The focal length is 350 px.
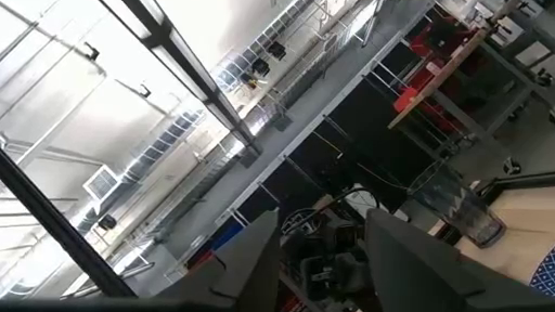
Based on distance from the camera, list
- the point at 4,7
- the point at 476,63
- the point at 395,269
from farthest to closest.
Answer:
the point at 476,63
the point at 4,7
the point at 395,269

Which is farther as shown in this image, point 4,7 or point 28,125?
point 28,125

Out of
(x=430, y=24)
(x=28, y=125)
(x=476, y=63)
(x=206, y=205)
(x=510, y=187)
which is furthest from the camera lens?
(x=206, y=205)

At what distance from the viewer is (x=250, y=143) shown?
159.79 inches

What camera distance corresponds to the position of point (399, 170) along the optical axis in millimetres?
3372

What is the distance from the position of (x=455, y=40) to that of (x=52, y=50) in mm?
3279

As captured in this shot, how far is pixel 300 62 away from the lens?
13.515ft

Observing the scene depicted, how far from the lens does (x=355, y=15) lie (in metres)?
4.16

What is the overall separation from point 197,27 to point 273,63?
1295mm

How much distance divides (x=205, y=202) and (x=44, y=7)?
2525 mm

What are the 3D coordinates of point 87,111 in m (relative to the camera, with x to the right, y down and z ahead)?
(-1.461, -0.345, 2.750)

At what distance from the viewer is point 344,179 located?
3.40 meters

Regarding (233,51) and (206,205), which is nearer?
(233,51)

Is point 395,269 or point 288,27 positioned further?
point 288,27

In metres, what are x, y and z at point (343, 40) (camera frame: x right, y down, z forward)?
(0.782, -1.370, 4.186)

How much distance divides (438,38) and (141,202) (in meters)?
3.54

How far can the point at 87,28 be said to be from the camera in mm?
2257

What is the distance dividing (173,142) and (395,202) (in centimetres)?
223.1

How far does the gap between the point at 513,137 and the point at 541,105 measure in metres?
0.35

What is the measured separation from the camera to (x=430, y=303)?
0.07 metres

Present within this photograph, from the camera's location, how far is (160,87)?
320.0 centimetres

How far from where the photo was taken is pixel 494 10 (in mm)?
2483

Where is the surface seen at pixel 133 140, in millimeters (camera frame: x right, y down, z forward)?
(-1402, -153, 3489)
